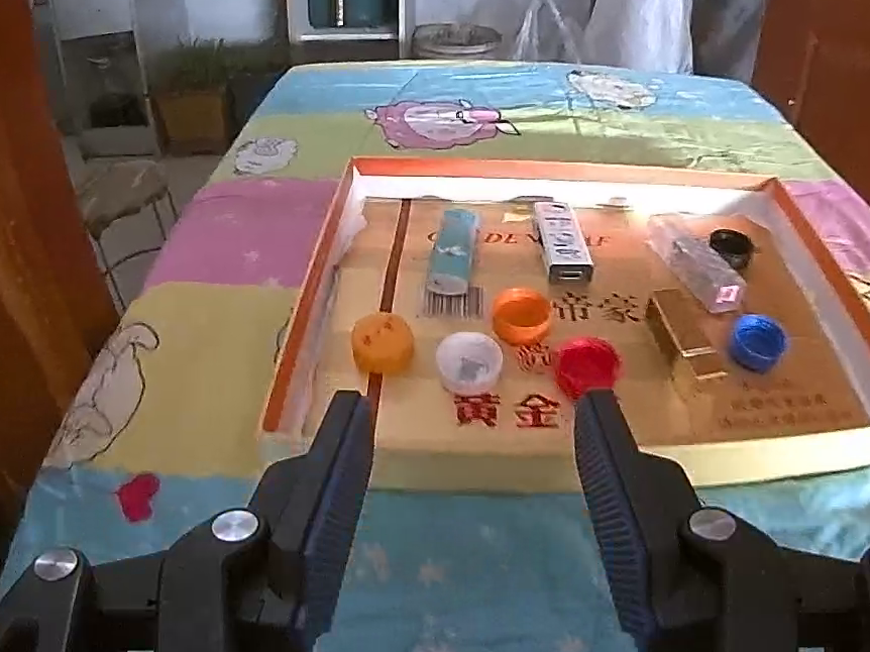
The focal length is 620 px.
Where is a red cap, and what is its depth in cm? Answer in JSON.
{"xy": [587, 362], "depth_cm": 28.9}
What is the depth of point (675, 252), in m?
0.352
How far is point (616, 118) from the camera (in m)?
0.556
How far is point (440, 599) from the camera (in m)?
0.201
